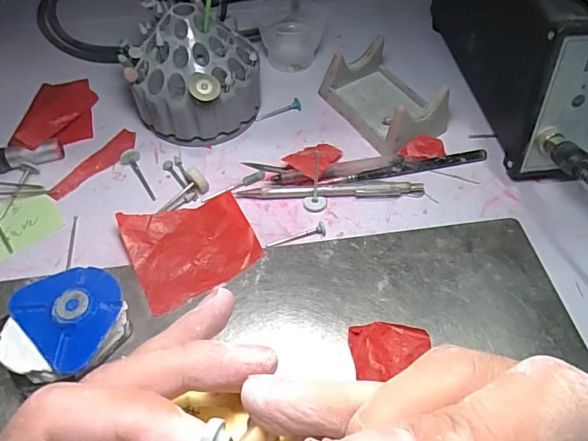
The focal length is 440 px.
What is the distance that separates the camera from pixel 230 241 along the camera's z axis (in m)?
0.31

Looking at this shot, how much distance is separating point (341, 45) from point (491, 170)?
0.20m

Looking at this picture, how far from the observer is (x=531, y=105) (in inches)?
12.20

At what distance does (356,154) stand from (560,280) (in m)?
0.17

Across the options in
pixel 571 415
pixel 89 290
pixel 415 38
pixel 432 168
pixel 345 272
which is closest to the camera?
pixel 571 415

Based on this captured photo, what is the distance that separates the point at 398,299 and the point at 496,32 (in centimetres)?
22.6

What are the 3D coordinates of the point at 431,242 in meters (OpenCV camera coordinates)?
(0.097, 0.016, 0.314)

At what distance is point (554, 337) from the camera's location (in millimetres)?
274

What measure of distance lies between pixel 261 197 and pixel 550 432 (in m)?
0.26

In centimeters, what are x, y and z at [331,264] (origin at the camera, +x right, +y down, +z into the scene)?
(2.6, 3.0, 30.3)

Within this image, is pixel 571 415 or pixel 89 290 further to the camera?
pixel 89 290

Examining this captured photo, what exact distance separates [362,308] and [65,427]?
205 mm

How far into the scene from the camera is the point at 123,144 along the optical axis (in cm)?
36.3

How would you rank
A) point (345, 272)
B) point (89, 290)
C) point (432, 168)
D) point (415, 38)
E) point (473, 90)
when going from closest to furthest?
1. point (89, 290)
2. point (345, 272)
3. point (432, 168)
4. point (473, 90)
5. point (415, 38)

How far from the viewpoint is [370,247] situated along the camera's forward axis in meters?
0.31

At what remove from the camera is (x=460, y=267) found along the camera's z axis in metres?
0.30

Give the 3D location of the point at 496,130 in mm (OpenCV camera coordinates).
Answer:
(167, -74, 367)

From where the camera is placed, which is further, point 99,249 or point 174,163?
point 174,163

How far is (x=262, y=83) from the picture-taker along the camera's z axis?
0.41 meters

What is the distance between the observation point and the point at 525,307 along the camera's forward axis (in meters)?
0.29

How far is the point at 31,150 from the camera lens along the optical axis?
33.7 cm

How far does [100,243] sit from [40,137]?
0.11 meters

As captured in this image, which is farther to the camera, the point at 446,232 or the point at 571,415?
the point at 446,232
